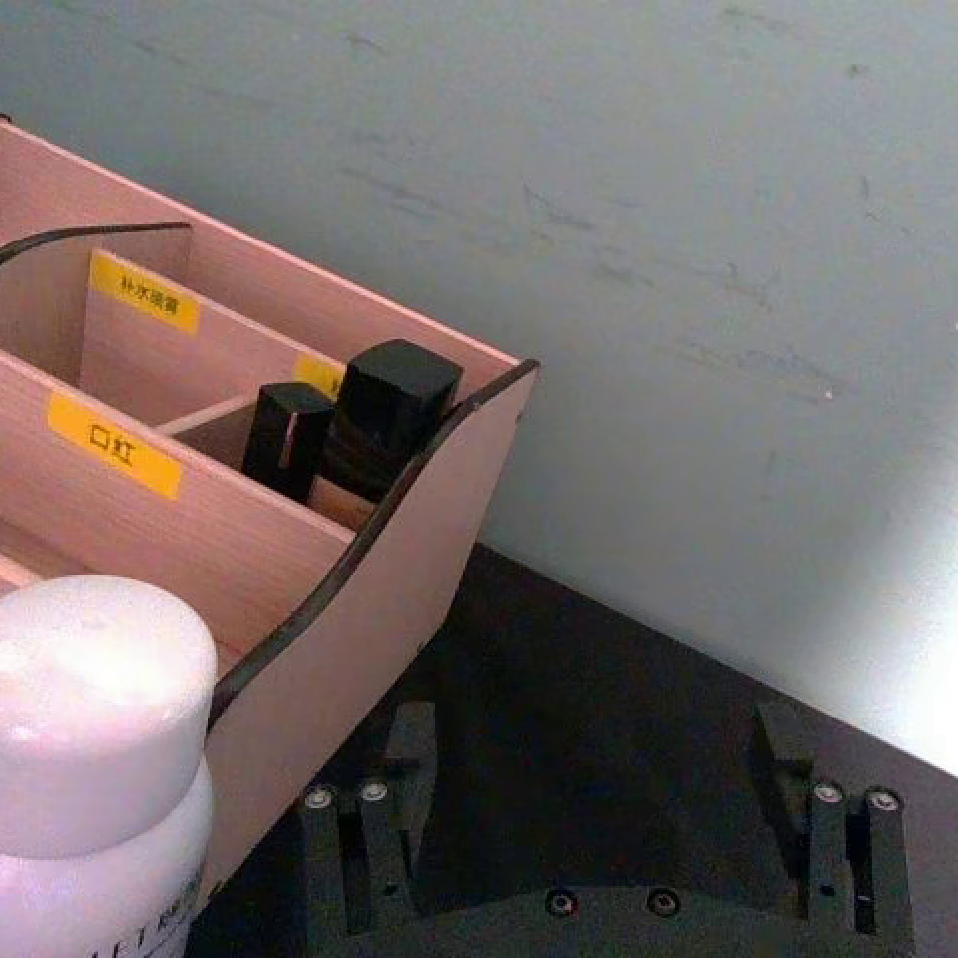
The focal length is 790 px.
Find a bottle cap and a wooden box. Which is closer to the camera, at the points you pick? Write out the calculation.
Bottle cap: at (76, 679), depth ~ 10.7 cm
Wooden box: at (108, 328), depth ~ 30.3 cm
Compare the depths: 10.7 < 30.3
Closer: bottle cap
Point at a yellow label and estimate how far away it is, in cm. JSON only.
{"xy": [72, 420], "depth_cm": 24.2}
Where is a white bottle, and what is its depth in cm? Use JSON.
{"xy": [68, 793], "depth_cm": 10.6}
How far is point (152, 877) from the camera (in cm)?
12.2
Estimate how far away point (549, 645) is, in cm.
38.5
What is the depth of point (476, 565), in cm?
42.3
